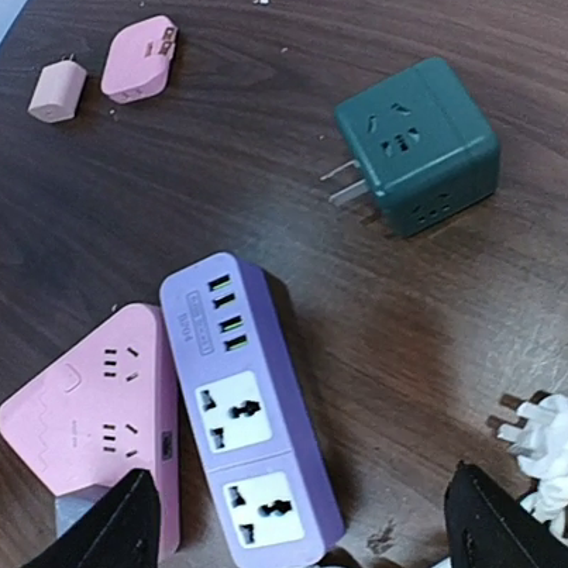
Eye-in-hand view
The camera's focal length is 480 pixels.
If this image were mirrored top-to-bottom, would the pink socket then be to the right or left of the purple strip?
[A] left
[B] right
Answer: A
With only rightward moves allowed in the camera's view, which of the purple strip or the pink socket should be moved to close the gap between them?
[A] the purple strip
[B] the pink socket
Answer: B
